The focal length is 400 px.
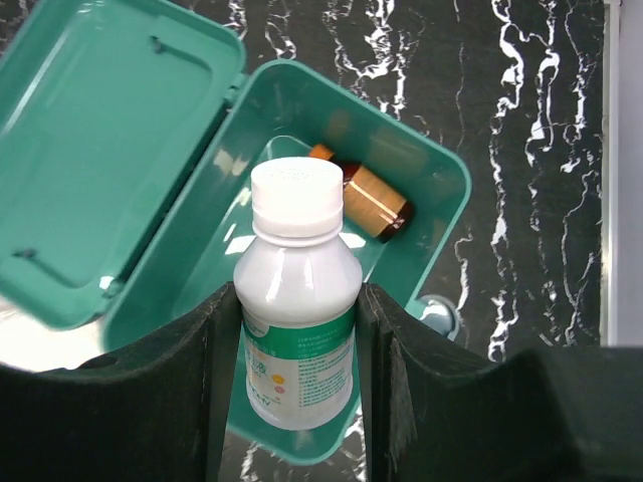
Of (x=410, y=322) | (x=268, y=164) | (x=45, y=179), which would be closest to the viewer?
(x=410, y=322)

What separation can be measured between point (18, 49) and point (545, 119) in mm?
452

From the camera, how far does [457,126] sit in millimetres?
386

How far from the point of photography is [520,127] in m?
0.393

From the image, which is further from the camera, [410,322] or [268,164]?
[268,164]

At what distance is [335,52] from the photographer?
1.235 ft

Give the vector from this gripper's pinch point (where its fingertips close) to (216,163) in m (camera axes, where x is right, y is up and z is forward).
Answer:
(-0.060, 0.070, 0.106)

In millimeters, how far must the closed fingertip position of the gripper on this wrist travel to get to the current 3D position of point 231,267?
219

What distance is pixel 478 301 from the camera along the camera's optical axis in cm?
37.9

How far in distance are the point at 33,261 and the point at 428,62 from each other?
0.373m

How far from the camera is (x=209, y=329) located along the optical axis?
0.096 meters

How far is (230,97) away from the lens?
23.7 centimetres

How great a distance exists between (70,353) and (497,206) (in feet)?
1.314

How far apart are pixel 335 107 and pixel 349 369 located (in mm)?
186

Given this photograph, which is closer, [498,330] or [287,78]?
[287,78]

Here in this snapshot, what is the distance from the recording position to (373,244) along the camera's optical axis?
0.369 meters

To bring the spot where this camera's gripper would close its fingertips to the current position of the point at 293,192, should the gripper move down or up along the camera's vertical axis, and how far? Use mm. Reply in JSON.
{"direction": "up", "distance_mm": 32}

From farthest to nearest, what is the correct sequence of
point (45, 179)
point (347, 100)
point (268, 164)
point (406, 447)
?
point (45, 179), point (347, 100), point (268, 164), point (406, 447)

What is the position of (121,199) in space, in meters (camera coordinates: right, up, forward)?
(-0.135, 0.031, 0.264)

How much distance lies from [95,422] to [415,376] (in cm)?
4.8

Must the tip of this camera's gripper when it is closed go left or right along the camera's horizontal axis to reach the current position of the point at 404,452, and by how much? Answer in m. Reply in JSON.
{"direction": "right", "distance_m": 0.024}

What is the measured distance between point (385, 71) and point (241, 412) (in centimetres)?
32.3

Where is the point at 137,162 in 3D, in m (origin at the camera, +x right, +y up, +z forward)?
(-0.126, 0.056, 0.267)

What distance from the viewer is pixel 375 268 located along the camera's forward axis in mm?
367

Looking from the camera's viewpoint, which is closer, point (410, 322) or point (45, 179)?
point (410, 322)

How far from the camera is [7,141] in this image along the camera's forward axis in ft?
0.899

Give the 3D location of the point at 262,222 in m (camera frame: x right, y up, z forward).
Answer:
(-0.018, 0.007, 0.119)
